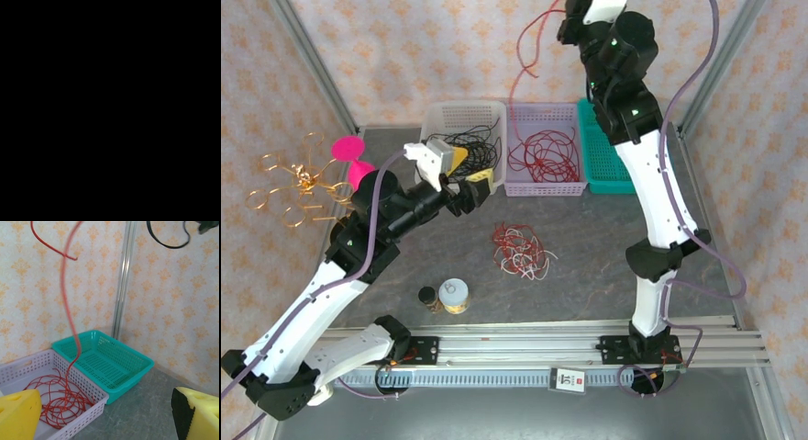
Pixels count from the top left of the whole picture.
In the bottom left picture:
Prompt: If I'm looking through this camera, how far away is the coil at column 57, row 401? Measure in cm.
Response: About 59 cm

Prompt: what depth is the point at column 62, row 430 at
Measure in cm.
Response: About 43 cm

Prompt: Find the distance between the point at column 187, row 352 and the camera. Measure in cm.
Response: About 79 cm

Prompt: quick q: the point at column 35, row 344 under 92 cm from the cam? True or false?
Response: True

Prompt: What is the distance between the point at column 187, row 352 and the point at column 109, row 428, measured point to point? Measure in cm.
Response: About 46 cm

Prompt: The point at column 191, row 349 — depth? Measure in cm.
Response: About 77 cm

